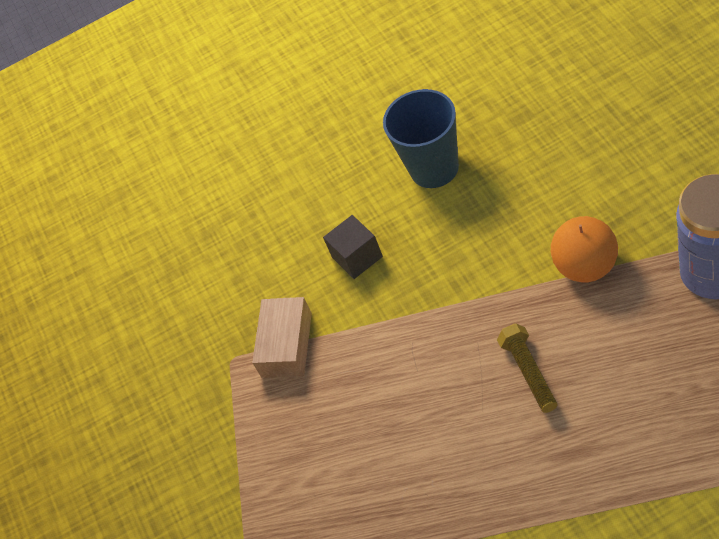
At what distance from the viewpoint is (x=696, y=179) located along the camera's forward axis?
1.13m

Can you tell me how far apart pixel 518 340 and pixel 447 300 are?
0.10 m

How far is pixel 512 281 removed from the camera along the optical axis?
124.8 cm

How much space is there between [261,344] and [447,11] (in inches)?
18.50

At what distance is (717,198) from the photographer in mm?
1110

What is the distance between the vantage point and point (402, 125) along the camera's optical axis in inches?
51.93

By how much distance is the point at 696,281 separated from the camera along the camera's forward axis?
1168mm

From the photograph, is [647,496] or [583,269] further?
[583,269]

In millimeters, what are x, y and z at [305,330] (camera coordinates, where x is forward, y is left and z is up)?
(1255, 53, -59)

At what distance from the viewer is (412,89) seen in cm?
141.4

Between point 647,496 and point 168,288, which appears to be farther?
point 168,288

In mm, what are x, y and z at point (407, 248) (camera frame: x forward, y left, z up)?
(1298, -48, 21)

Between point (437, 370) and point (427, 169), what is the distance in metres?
0.21

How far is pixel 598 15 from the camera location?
141.0cm

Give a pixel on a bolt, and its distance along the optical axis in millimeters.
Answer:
(527, 365), 1171 millimeters

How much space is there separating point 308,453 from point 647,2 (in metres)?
0.62

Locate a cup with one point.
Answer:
(422, 126)

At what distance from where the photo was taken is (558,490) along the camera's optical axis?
3.674ft

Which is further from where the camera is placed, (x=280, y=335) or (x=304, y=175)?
(x=304, y=175)
